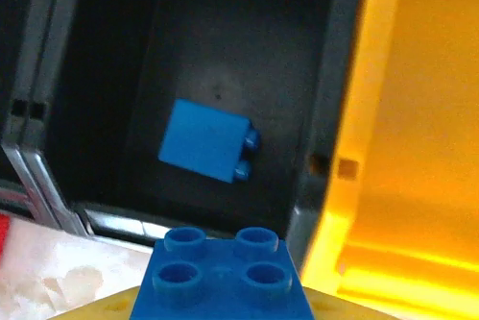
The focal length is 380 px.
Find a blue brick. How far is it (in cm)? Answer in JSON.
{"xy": [222, 319], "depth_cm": 5.7}
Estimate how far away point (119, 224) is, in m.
0.183
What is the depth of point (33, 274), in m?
0.235
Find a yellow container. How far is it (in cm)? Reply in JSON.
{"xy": [416, 237], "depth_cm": 19.1}
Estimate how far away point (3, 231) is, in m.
0.233
